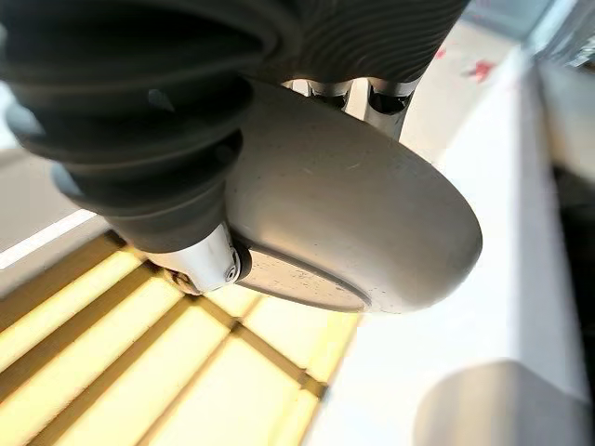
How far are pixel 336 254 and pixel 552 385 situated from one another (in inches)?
7.70

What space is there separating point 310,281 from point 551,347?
7.59 inches

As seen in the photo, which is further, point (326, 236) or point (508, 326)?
point (508, 326)

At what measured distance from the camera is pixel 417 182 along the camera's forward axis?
88mm

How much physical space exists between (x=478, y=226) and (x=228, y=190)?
9.2 centimetres

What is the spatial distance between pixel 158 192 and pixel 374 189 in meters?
0.06

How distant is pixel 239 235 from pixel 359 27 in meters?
0.06

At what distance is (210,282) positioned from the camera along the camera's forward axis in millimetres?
88

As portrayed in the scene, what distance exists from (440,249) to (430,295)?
1.9cm

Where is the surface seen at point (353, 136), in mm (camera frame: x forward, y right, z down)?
(81, 19, -28)

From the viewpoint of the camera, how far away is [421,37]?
7.0cm

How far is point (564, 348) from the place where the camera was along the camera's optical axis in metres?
0.20

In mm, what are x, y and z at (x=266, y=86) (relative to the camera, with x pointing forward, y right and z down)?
(74, -4, -38)

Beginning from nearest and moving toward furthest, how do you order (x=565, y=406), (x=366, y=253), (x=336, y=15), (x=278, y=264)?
(x=336, y=15), (x=366, y=253), (x=278, y=264), (x=565, y=406)

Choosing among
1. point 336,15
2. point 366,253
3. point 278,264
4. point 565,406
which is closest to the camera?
point 336,15

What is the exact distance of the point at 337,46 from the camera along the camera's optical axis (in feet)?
0.24

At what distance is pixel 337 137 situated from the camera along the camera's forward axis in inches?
3.14

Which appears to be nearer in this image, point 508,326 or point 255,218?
point 255,218

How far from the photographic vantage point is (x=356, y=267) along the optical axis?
0.306ft

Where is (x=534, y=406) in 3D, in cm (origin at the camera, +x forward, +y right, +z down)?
(17.2, 14.7, 9.9)

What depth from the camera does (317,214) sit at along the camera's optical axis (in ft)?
0.27

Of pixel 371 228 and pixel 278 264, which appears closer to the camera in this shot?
pixel 371 228

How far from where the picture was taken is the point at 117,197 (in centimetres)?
5.4
